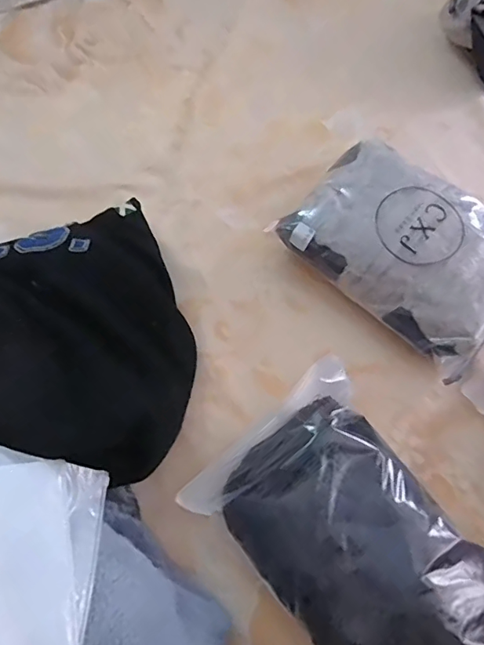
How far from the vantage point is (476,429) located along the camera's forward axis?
2.419 feet

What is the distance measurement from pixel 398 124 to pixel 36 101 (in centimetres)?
72.5

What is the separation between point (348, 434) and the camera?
2.052 ft

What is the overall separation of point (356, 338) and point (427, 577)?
35.3 centimetres

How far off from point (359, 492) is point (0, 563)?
1.328ft

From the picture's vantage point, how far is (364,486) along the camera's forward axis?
0.60 metres

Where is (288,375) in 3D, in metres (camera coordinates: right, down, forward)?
(0.074, 0.085, 0.788)

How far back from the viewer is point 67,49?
100.6 cm

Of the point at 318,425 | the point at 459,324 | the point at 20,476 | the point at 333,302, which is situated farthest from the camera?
the point at 333,302

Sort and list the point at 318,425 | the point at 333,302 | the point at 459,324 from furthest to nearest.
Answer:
the point at 333,302, the point at 459,324, the point at 318,425

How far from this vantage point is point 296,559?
584 millimetres

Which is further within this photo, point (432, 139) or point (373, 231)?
point (432, 139)

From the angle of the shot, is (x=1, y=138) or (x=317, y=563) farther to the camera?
(x=1, y=138)

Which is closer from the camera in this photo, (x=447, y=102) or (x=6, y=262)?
(x=6, y=262)

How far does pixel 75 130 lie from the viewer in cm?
94.3

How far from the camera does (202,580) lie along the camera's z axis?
2.202ft

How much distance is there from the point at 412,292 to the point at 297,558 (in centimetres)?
39.4

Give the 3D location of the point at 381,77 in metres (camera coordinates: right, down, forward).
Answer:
(0.279, -0.491, 0.973)

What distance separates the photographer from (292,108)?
96.9cm

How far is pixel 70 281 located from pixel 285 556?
0.47m

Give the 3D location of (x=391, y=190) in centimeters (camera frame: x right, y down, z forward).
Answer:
(23.2, -20.6, 76.1)

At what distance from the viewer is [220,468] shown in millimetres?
658

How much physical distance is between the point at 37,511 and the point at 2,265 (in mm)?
390
